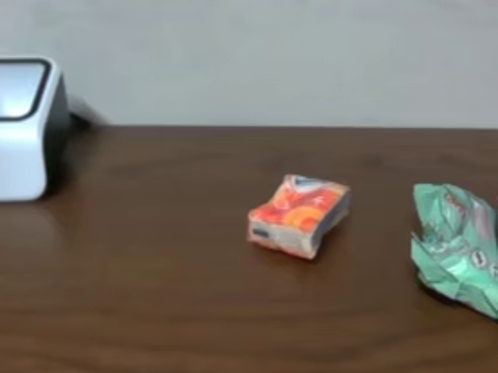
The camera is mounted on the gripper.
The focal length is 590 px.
Operator: How wide does the small orange packet at pixel 302,217 measure?
[A] 7.9 cm
[B] 5.4 cm
Robot: B
Operator: I want to know how far the green packet at pixel 461,249 is from the small orange packet at pixel 302,217.
[A] 16.4 cm
[B] 10.7 cm
[C] 25.2 cm
Robot: B
Operator: What is the distance between the camera and the small orange packet at pixel 302,217?
[A] 40.5 cm
[B] 233.6 cm
[C] 130.2 cm
[D] 72.6 cm
Robot: A
